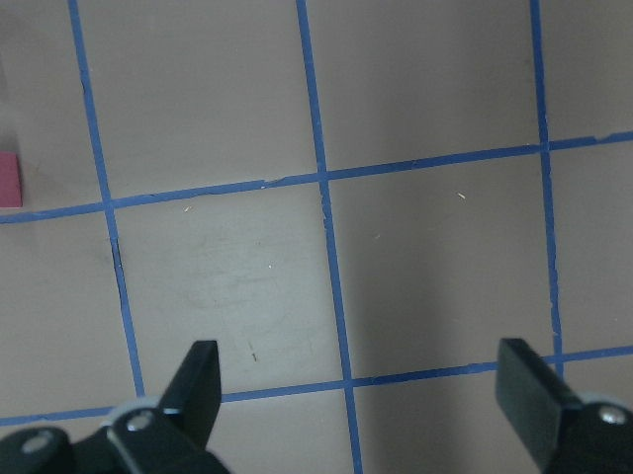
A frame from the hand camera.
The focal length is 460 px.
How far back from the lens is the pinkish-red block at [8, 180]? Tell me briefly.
The z-distance from the camera to the pinkish-red block at [8, 180] is 49.6cm.
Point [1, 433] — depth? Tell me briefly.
Point [1, 433] has a depth from the camera of 54.1cm.
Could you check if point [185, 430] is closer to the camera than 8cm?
No.
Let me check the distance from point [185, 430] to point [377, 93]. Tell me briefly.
distance from point [185, 430] to point [377, 93] is roughly 43.5cm
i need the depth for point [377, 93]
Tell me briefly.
Along the camera's viewing axis, point [377, 93] is 48.8cm out.
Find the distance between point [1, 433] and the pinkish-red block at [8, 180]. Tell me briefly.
The pinkish-red block at [8, 180] lies at a distance from point [1, 433] of about 29.9cm.
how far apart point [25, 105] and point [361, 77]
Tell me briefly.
The distance separating point [25, 105] and point [361, 77] is roughly 36.2cm.
